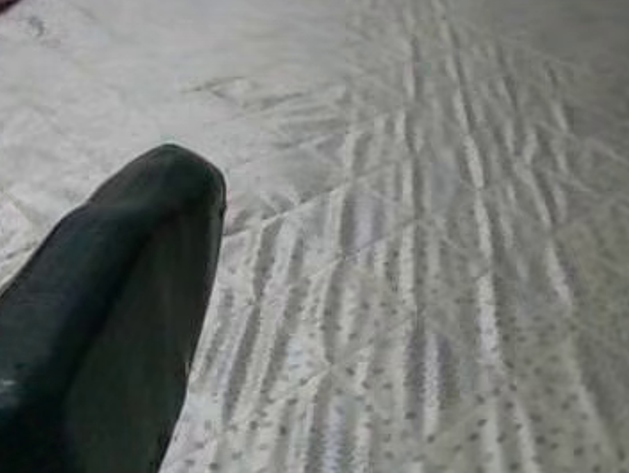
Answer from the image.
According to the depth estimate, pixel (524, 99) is 36.6 inches from the camera.
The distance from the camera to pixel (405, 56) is 40.6 inches.
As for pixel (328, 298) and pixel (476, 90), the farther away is pixel (476, 90).
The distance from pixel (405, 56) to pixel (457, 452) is 25.9 inches.
